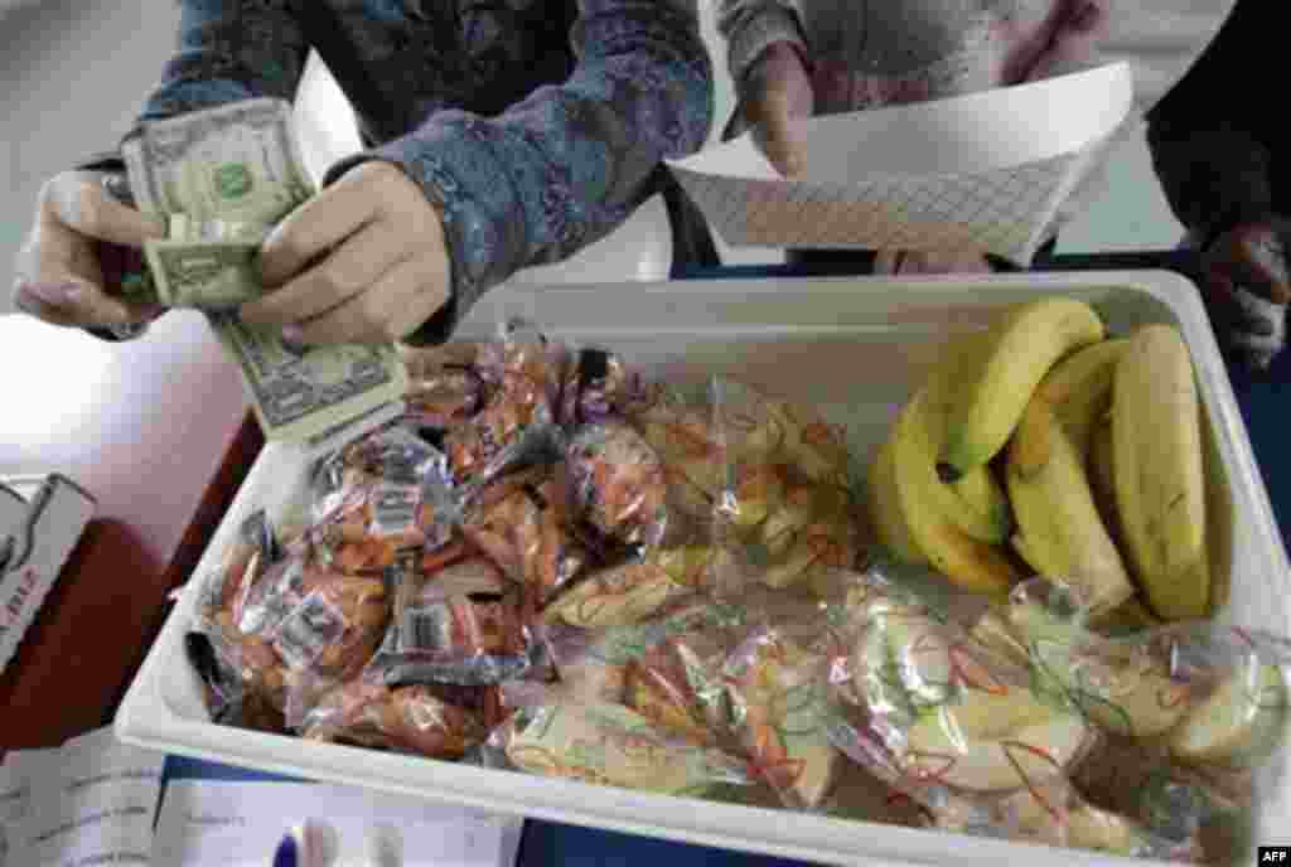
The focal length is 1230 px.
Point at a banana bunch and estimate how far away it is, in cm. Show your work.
Location: (1054, 465)
Edges: (897, 421), (1203, 508)
Span in the image = √((1203 - 897)² + (508 - 421)²) = 318 px
Real span ≈ 16.4 cm
Depth = focal length · real span / span in the image = 1230 · 16.4 / 318 = 63.4 cm
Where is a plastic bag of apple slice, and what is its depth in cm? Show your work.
Location: (778, 490)
Edges: (750, 387), (804, 586)
Span in the image = √((804 - 750)² + (586 - 387)²) = 206 px
Real span ≈ 11.6 cm
Depth = focal length · real span / span in the image = 1230 · 11.6 / 206 = 69.3 cm
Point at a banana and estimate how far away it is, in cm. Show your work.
Location: (1161, 473)
Edges: (1147, 325), (1174, 616)
Span in the image = √((1174 - 1147)² + (616 - 325)²) = 292 px
Real span ≈ 14.4 cm
Depth = focal length · real span / span in the image = 1230 · 14.4 / 292 = 60.7 cm
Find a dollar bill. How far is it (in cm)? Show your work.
Location: (221, 265)
Edges: (174, 117), (337, 440)
Span in the image = √((337 - 174)² + (440 - 117)²) = 362 px
Real span ≈ 17.7 cm
Depth = focal length · real span / span in the image = 1230 · 17.7 / 362 = 60.1 cm
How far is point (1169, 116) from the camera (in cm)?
93.8
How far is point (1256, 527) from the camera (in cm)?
59.5
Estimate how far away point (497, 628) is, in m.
0.653
